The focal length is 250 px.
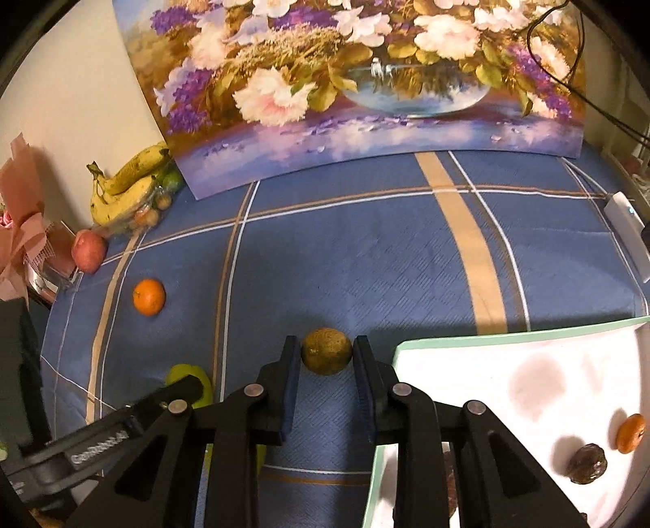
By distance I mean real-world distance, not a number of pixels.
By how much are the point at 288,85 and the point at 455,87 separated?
179 mm

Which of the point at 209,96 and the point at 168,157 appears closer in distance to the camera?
the point at 209,96

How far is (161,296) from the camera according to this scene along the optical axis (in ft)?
0.723

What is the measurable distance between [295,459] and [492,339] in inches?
5.81

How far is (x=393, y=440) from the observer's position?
6.6cm

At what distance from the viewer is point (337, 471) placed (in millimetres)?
126

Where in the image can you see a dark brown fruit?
(587, 463)

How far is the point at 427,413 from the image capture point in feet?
0.210

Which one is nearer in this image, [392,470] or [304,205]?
[392,470]

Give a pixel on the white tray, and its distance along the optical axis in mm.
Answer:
(508,343), 121 mm

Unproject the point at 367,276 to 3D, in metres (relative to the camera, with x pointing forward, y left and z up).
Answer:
(0.185, -0.033, 0.002)

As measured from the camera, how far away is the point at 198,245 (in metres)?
0.254

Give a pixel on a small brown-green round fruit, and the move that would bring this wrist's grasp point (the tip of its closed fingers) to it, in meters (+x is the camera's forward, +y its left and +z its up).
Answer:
(327, 359), offset (-0.014, -0.001, -0.002)

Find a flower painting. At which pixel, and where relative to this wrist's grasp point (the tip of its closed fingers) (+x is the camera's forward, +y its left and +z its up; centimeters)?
(365, 81), offset (6.3, -4.2, 23.7)

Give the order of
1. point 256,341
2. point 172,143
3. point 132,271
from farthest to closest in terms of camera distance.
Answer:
point 132,271 → point 172,143 → point 256,341

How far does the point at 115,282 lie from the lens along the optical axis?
27.5cm

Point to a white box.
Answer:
[626,227]

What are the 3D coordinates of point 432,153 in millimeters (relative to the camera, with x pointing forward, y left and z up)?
(243, -126, 145)

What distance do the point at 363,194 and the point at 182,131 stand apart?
23.3 cm

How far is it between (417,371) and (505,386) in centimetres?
6.6

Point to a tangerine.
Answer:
(629, 433)

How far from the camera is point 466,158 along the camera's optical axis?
0.228m

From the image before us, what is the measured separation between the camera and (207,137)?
23.9 centimetres
